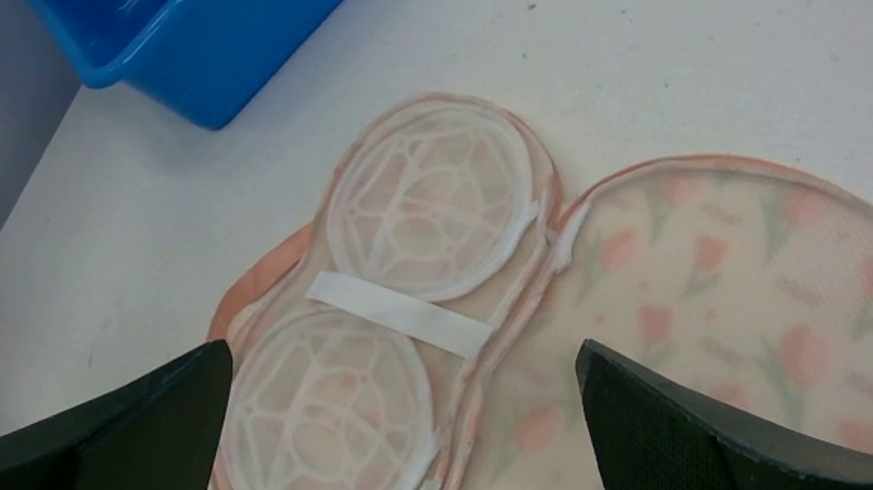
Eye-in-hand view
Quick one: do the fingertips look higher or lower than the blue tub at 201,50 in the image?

lower

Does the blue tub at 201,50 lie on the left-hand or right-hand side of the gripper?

left

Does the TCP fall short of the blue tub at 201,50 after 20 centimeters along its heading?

yes

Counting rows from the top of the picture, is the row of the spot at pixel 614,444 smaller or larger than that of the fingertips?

larger

